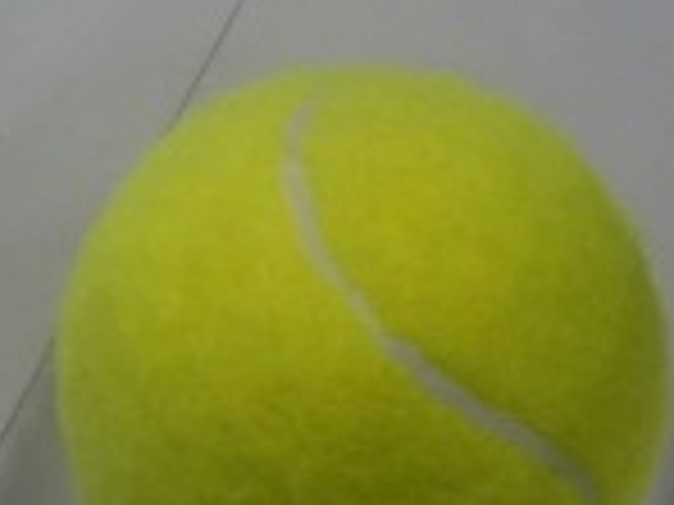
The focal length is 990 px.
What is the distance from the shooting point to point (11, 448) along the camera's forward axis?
5.29 inches

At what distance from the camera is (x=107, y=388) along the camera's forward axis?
0.300ft

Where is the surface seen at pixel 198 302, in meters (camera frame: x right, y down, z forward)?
(-0.012, 0.004, 0.086)

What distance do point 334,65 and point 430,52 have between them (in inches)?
0.65

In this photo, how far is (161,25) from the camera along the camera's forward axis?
0.16 m

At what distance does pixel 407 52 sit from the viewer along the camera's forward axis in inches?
6.46

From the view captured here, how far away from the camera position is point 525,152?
9.6 cm

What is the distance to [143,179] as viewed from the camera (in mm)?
99

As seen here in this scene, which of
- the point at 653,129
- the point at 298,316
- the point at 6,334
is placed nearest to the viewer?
the point at 298,316

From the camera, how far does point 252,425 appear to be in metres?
0.08

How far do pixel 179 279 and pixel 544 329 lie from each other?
0.106 feet

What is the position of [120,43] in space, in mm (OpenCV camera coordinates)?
(-34, -33, 155)

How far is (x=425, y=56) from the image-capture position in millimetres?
164

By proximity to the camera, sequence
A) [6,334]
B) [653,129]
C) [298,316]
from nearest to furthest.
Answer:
[298,316] < [6,334] < [653,129]

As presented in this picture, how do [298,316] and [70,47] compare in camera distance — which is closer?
[298,316]

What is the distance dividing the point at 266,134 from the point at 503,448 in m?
0.04

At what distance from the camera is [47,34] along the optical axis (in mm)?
153

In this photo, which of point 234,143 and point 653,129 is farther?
point 653,129

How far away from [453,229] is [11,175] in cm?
8.4

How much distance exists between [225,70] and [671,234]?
0.251 ft

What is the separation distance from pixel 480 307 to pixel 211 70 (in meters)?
0.09

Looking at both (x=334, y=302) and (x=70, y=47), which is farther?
(x=70, y=47)

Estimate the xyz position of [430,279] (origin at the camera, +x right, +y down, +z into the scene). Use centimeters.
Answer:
(0.8, 0.2, 8.5)
